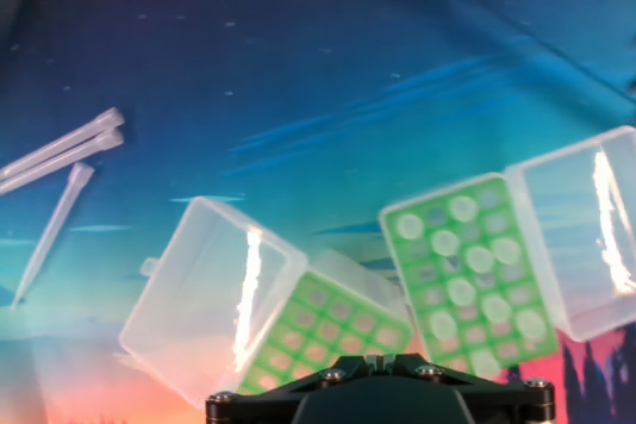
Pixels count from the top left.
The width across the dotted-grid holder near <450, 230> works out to 81 mm.
